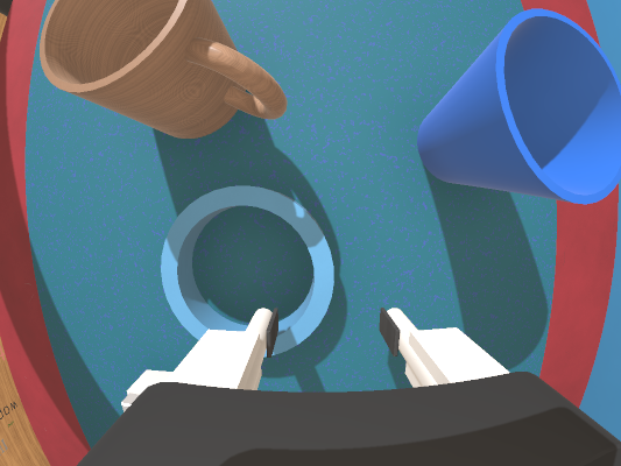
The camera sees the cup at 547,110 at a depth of 11.8 centimetres.
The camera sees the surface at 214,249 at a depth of 19.1 centimetres.
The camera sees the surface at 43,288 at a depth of 19.5 centimetres.
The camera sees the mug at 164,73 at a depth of 9.7 centimetres.
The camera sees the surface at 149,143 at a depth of 18.4 centimetres.
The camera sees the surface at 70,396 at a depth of 20.6 centimetres.
